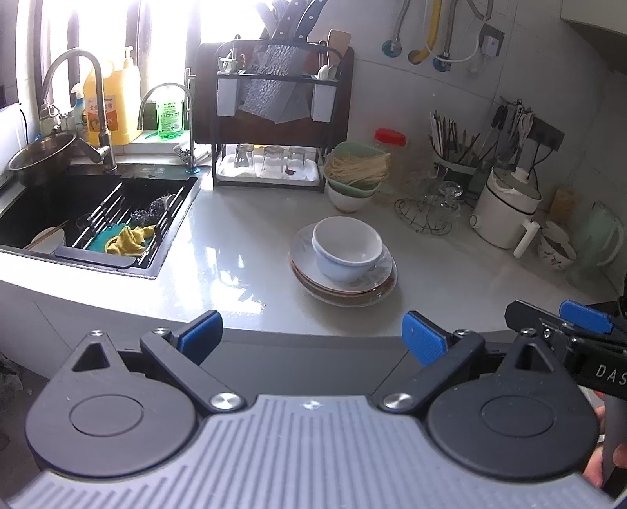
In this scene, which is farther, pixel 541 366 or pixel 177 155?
pixel 177 155

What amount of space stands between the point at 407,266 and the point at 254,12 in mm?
673

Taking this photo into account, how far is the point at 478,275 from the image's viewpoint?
2.023 ft

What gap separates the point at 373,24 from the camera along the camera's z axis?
61.9 cm

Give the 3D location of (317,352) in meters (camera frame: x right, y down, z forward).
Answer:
(0.007, 0.182, 0.483)

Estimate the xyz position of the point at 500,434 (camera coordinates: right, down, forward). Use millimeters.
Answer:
(38, 38, 41)

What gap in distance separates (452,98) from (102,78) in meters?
1.035

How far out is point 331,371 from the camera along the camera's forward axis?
1.783 ft

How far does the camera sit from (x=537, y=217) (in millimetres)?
962

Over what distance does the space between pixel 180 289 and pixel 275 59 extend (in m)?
0.515

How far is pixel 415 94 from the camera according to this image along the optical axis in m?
0.753

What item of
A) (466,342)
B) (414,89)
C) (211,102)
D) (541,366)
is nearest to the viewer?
(541,366)

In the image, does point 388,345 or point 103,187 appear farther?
point 103,187

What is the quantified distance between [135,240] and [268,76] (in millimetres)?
491

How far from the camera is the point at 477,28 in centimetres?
59.4

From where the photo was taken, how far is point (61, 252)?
460mm

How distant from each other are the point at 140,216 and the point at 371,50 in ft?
2.543

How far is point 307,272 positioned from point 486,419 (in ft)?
1.427

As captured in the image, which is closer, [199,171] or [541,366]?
[541,366]

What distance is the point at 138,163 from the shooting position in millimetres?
785

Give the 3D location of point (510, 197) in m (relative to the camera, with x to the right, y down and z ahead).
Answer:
(0.513, -0.126, 0.634)

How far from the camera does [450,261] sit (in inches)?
25.16

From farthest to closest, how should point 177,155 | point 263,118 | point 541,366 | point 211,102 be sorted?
point 177,155
point 263,118
point 211,102
point 541,366
